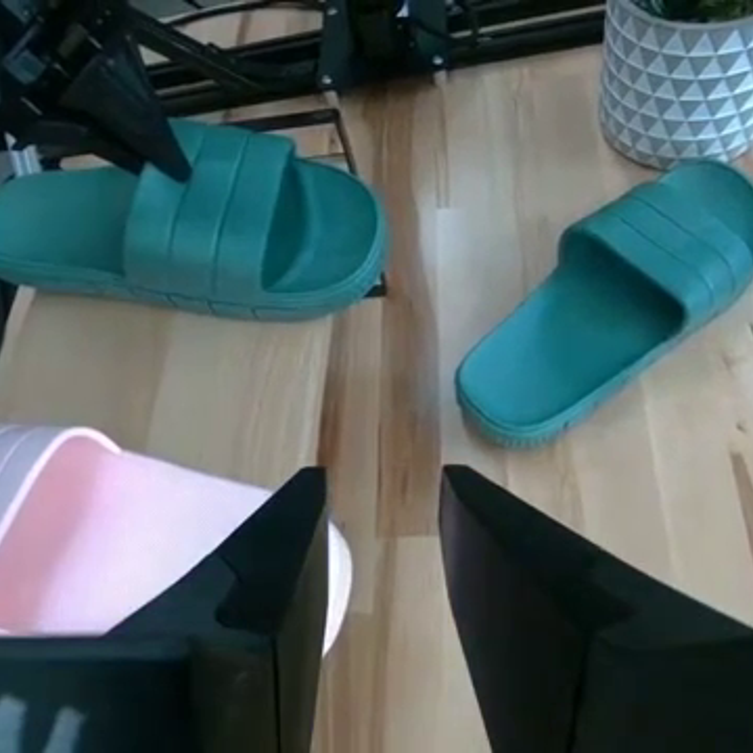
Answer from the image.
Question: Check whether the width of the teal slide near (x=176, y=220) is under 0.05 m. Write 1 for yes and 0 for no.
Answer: 0

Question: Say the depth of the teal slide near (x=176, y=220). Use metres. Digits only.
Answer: 0.354

